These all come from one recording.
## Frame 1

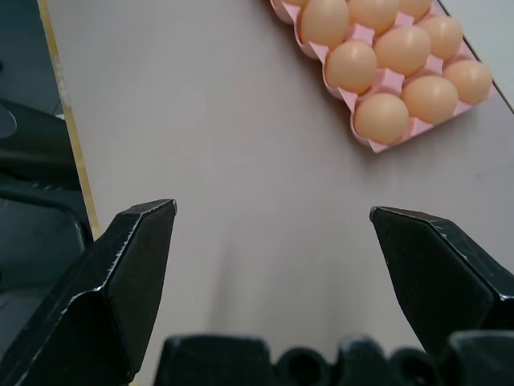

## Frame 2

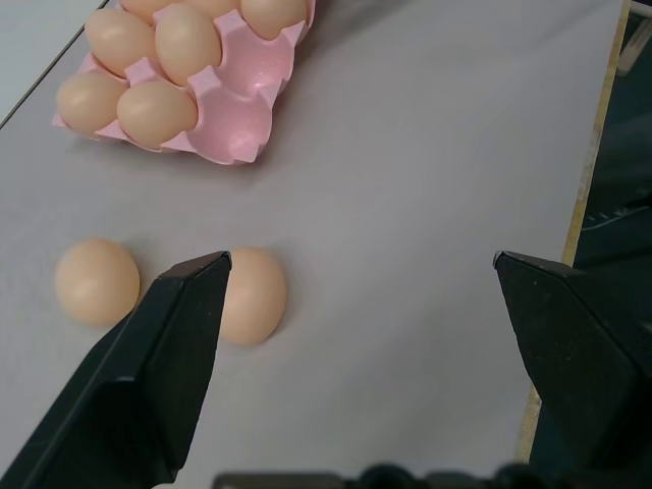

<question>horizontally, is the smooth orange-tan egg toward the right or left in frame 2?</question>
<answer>Left.</answer>
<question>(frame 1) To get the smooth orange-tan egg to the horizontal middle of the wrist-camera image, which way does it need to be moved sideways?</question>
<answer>Left.</answer>
